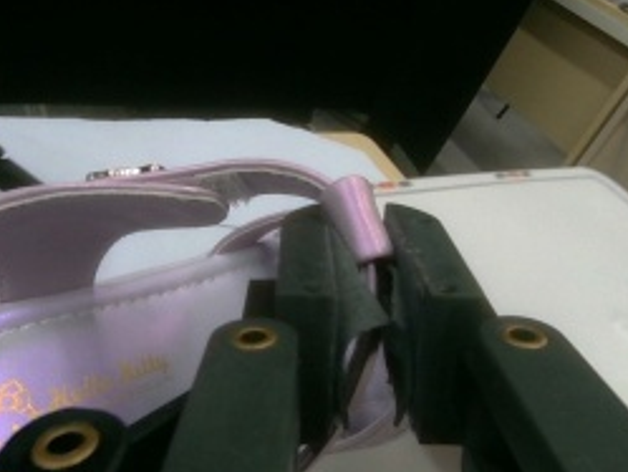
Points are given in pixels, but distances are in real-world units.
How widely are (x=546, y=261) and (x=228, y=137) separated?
0.386 meters

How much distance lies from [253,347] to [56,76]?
1.292m

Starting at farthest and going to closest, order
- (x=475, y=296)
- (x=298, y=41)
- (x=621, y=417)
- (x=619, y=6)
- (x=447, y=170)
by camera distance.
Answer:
(x=447, y=170)
(x=619, y=6)
(x=298, y=41)
(x=475, y=296)
(x=621, y=417)

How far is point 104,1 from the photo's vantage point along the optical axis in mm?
1108

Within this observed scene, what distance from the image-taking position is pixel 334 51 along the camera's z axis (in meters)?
1.502

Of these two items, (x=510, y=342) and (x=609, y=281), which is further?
(x=609, y=281)

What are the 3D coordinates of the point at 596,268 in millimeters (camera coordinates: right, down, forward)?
(162, 19, 318)

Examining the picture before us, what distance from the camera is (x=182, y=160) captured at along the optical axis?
542mm

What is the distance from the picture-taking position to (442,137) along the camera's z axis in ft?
5.130

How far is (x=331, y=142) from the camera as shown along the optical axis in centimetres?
65.4

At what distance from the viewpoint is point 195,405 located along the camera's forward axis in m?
0.061

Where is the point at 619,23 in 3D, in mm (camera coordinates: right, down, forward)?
(835, -580, 1481)

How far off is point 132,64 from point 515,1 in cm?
92.5

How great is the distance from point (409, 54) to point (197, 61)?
0.600 metres

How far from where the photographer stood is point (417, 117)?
1.597 meters

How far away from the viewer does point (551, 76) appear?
5.608 ft

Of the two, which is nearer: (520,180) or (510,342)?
(510,342)

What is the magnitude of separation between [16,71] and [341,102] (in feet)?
2.952

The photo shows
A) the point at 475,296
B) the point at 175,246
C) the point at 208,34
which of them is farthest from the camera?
the point at 208,34

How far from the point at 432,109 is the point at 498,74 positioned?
49.5 centimetres

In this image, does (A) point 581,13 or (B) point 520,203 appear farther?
(A) point 581,13

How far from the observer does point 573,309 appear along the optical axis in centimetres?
28.1

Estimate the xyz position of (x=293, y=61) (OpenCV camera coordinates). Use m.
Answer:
(-0.055, -0.478, 1.481)
